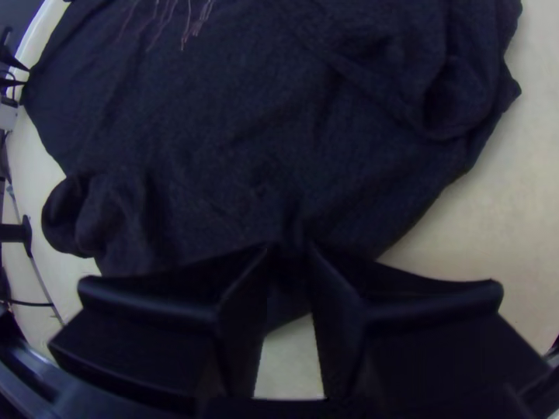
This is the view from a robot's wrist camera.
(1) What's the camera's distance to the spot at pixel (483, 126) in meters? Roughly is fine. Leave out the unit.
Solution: 0.09
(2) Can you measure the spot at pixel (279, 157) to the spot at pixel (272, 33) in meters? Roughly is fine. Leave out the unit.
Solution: 0.08
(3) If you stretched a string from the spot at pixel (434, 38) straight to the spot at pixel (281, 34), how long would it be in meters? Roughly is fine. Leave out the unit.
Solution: 0.09
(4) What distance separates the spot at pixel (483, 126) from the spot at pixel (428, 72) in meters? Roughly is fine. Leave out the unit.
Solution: 0.04
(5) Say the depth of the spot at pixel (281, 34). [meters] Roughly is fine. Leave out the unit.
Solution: 0.13
